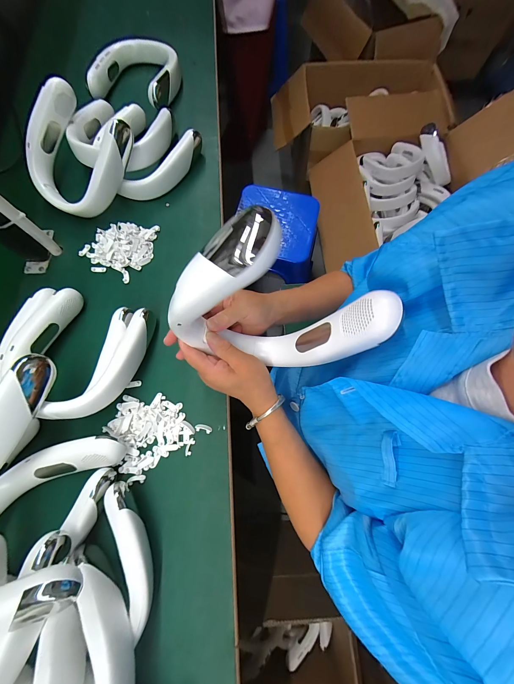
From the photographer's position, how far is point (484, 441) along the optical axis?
0.525 ft

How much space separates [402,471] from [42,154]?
787 millimetres

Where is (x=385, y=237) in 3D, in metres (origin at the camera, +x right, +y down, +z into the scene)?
(0.523, -0.426, 1.057)

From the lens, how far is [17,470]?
0.368 metres

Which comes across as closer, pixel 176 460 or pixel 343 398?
pixel 343 398

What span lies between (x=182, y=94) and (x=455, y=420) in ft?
3.004

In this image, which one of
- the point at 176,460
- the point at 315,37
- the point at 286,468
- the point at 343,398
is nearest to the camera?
the point at 343,398

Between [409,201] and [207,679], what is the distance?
138.0cm

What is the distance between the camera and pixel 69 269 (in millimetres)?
515

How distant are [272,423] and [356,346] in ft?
0.461

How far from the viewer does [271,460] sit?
0.329 metres

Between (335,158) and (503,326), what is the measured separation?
118.5 cm

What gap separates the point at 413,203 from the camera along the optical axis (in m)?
1.067

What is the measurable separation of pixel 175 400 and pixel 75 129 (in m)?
0.578

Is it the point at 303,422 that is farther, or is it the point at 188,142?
the point at 188,142

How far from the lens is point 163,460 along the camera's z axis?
0.410m

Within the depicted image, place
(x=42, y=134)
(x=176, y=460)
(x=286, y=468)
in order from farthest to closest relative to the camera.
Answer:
(x=42, y=134) → (x=176, y=460) → (x=286, y=468)

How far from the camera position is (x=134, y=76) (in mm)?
672

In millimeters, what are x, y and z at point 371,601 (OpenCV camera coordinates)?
(107, 242, 241)

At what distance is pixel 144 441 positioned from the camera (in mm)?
414

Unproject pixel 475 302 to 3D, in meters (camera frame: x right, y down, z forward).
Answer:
(0.155, -0.028, 0.184)

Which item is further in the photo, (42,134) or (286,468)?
(42,134)

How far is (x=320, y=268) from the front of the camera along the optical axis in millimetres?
1267
